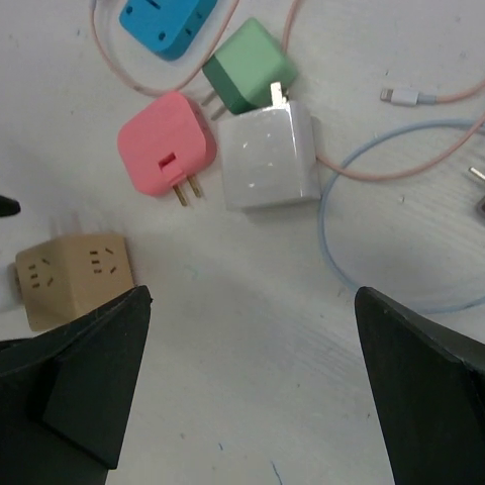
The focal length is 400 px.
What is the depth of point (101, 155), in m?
0.310
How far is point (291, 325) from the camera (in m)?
0.258
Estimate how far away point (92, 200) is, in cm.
31.5
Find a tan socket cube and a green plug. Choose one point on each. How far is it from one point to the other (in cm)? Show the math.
Tan socket cube: pixel (73, 273), depth ≈ 25.1 cm
Green plug: pixel (251, 61), depth ≈ 23.3 cm
Difference across the image ≈ 16.9 cm
Depth difference = 25.1 - 23.3 = 1.8 cm
Distance = √(difference across the image² + depth difference²) = √(16.9² + 1.8²) = 17.0 cm
